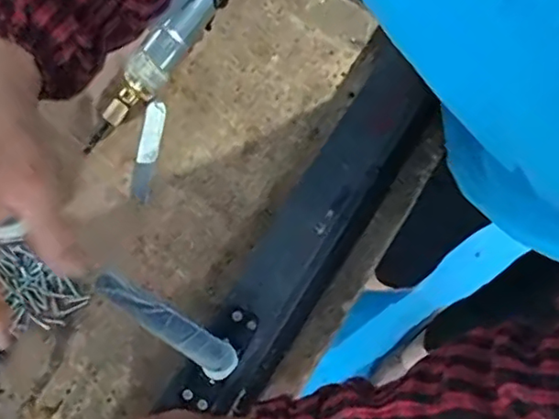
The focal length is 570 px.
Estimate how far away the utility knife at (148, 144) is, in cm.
56.6
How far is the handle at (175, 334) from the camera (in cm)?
42.8
